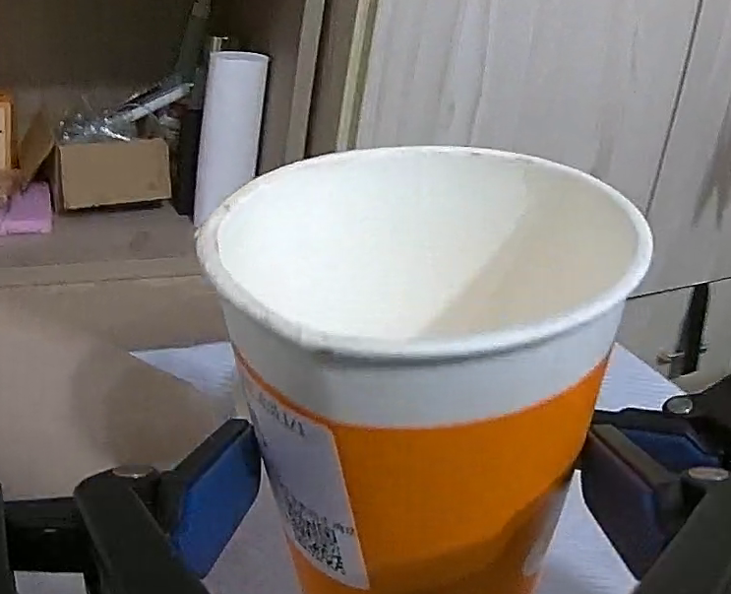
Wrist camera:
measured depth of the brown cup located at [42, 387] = 0.234 meters.
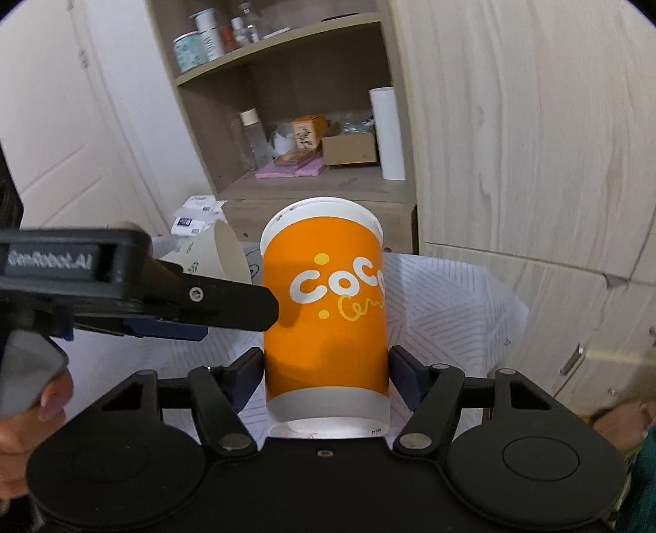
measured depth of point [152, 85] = 0.910 meters.
